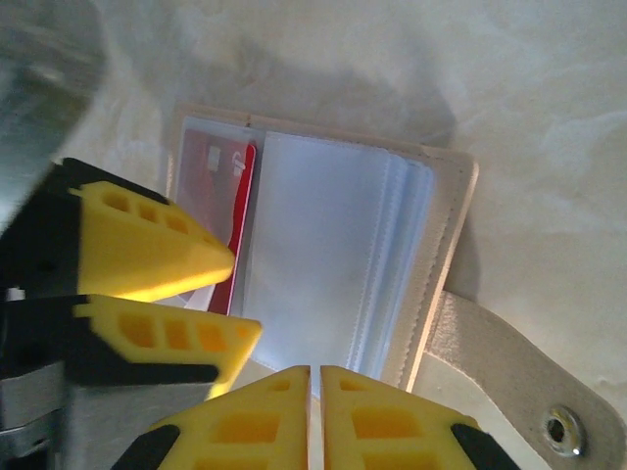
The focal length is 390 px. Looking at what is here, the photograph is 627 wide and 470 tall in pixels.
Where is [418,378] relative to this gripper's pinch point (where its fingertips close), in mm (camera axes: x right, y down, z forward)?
(34, 11, 35)

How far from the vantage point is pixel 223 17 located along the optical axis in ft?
0.60

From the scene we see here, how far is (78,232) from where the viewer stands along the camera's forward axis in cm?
12.4

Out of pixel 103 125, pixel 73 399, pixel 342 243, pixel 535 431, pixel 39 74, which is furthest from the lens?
pixel 103 125

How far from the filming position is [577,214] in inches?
3.83

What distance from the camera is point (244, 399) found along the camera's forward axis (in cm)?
7.3

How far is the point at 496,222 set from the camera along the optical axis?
11.0 cm

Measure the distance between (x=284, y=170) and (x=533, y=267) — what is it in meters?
0.09

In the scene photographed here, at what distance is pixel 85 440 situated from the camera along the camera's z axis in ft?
0.30

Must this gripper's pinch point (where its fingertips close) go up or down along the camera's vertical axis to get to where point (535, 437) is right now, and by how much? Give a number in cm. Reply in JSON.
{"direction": "down", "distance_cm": 2.0}

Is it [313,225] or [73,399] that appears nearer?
[73,399]

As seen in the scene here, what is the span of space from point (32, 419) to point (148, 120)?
7.49 inches

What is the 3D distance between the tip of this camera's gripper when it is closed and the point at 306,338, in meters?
0.06

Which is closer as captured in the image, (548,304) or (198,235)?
(548,304)

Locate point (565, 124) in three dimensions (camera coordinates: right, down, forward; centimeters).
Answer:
(6.5, -2.9, 9.8)

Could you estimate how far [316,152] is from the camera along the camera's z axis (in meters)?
0.14

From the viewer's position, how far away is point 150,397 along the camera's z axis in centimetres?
9.3

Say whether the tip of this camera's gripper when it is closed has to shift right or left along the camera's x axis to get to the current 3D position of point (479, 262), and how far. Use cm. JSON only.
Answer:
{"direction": "right", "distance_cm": 4.8}

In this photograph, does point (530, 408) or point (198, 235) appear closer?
point (530, 408)

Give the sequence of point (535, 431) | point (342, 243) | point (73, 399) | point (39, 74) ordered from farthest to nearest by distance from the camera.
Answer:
point (342, 243) → point (535, 431) → point (73, 399) → point (39, 74)

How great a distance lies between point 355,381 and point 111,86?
27.3 cm

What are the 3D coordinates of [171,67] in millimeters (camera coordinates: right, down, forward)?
(-79, -97, 214)

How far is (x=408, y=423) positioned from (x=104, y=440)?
75 millimetres

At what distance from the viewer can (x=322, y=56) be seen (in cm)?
14.6

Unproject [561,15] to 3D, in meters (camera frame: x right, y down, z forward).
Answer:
(0.063, -0.057, 0.097)

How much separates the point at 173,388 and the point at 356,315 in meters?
0.07

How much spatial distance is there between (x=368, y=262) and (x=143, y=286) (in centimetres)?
8.7
